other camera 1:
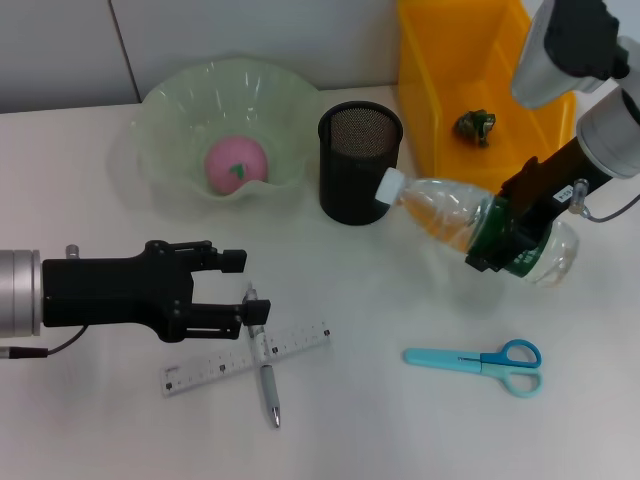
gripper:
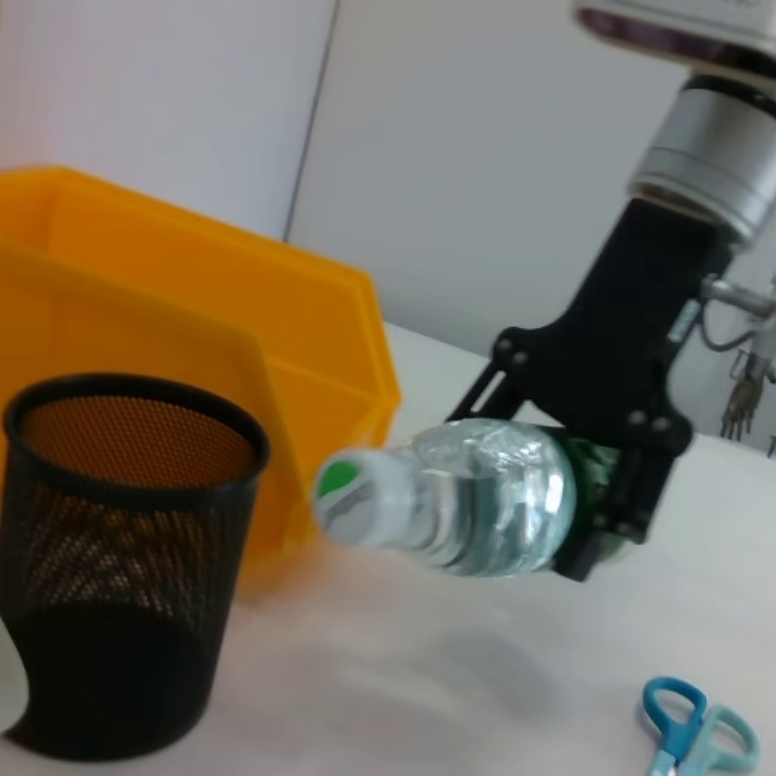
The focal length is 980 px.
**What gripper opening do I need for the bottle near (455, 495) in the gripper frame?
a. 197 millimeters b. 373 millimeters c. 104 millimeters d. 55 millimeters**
d

